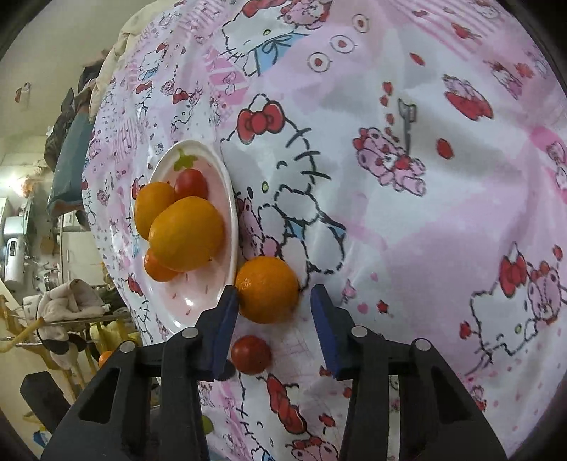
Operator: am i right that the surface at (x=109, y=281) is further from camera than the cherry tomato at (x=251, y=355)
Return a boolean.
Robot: true
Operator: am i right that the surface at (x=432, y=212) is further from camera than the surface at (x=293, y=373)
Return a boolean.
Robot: false
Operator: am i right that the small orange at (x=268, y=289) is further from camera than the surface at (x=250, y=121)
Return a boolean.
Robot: false
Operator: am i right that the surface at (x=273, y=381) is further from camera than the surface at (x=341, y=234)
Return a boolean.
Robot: true
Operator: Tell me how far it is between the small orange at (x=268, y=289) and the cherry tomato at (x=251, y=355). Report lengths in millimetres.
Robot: 62 mm
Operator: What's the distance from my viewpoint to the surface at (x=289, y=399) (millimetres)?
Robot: 130 mm
